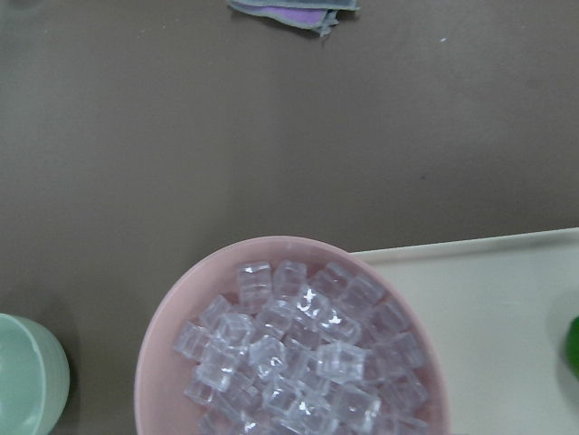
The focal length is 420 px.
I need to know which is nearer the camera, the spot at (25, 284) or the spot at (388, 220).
spot at (388, 220)

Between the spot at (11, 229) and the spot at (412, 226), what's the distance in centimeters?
43.5

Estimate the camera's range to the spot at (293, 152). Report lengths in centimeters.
38.3

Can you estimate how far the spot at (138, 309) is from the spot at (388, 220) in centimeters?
25.1

